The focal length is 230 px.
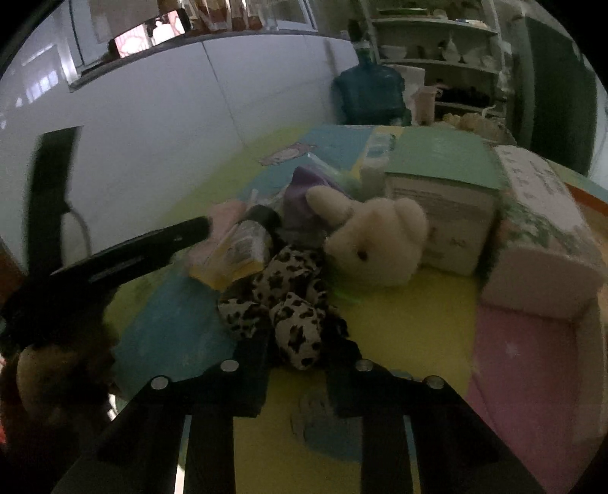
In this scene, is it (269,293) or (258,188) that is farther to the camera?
(258,188)

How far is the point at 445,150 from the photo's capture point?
112mm

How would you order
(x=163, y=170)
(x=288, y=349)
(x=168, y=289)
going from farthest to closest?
(x=163, y=170) > (x=168, y=289) > (x=288, y=349)

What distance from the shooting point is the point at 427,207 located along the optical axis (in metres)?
0.11

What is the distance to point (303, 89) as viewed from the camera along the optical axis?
0.58 meters

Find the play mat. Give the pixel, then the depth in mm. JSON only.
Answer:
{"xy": [410, 327], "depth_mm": 118}

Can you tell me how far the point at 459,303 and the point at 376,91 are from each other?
88.0 cm

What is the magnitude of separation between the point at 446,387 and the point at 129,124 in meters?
0.41

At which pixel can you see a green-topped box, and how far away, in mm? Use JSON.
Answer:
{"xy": [440, 179], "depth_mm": 95}

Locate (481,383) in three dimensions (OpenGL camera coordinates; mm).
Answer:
(95, -65, -81)

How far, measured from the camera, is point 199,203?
12.09 inches

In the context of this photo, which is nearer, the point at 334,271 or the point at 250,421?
the point at 250,421

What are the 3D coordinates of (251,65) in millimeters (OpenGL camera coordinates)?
(-108, 436, -384)

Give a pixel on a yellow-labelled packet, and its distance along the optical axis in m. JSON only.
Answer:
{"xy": [236, 254], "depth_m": 0.150}

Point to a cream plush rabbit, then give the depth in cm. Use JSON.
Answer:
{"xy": [374, 243], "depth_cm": 10.5}

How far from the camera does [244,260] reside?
0.14 m

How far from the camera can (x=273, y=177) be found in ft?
0.96

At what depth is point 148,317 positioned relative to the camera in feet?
0.58

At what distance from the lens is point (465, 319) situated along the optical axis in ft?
0.35

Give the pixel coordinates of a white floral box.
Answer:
[544, 231]

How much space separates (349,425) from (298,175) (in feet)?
0.47

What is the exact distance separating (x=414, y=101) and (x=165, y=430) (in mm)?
1379

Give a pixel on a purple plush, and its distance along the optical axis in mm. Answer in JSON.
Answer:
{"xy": [304, 193], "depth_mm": 131}
